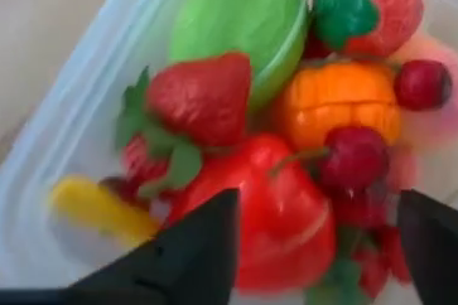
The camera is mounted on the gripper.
1. If the small red berry near (424, 86) stays put and the large red strawberry near (197, 93) is nudged sideways toward it, is the large red strawberry near (197, 93) nudged left or right?
Right.
2. Should I tell a person facing the camera to turn to their left from the large red strawberry near (197, 93) to find the small red berry near (424, 86)?
Yes.
